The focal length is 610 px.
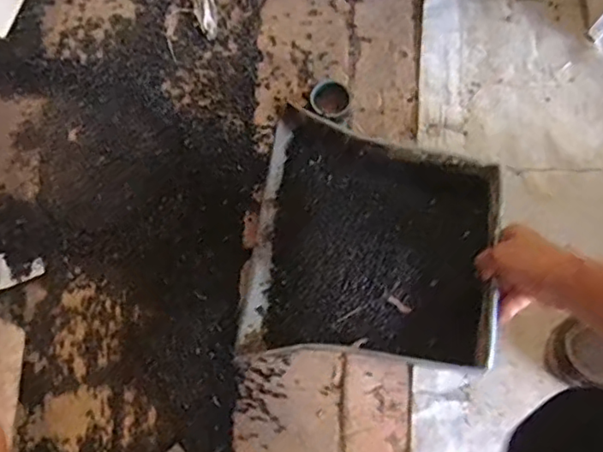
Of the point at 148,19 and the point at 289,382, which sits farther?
the point at 148,19

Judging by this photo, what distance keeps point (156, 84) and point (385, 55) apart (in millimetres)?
276

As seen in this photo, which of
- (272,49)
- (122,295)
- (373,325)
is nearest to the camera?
(373,325)

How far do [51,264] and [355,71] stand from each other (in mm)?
409

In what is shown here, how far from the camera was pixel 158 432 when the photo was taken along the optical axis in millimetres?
618

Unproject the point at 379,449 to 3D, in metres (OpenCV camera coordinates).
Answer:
(0.077, 0.224, 0.612)

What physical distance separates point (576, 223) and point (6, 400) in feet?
1.92

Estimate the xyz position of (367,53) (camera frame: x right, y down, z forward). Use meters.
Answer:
(0.080, -0.208, 0.738)

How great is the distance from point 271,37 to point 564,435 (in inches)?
20.99

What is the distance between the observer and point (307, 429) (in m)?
0.62

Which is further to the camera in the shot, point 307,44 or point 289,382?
point 307,44

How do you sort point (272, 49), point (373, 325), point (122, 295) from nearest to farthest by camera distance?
1. point (373, 325)
2. point (122, 295)
3. point (272, 49)

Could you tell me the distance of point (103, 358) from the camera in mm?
639

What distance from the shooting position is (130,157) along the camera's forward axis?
69.2cm

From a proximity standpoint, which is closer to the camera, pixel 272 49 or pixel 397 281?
pixel 397 281

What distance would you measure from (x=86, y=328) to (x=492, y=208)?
0.44 meters

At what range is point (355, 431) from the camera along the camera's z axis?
617 millimetres

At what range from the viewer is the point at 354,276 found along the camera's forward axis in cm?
59.8

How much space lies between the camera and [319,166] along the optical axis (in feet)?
2.07

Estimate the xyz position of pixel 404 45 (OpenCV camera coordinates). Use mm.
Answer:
(125, -219, 743)

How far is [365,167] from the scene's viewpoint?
625 mm

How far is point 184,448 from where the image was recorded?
610 millimetres

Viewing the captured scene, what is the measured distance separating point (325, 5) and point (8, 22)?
14.92 inches
